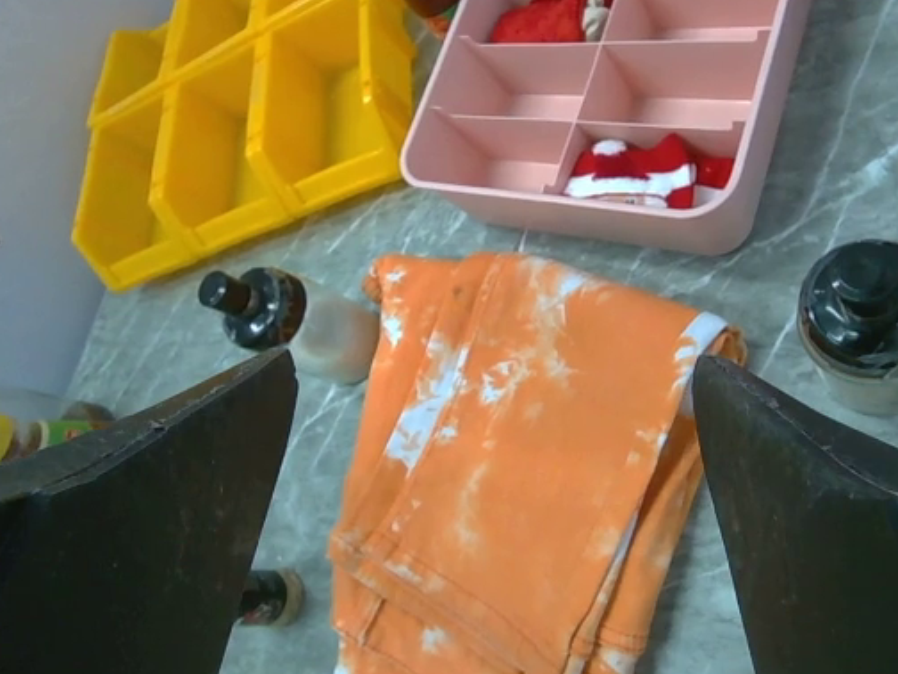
The arm's lateral step to align the jaws with the orange cloth at pixel (522, 482) is 1.0 centimetres right.
The gripper's remaining advance to be level with the orange cloth at pixel (522, 482) is 9.7 centimetres.
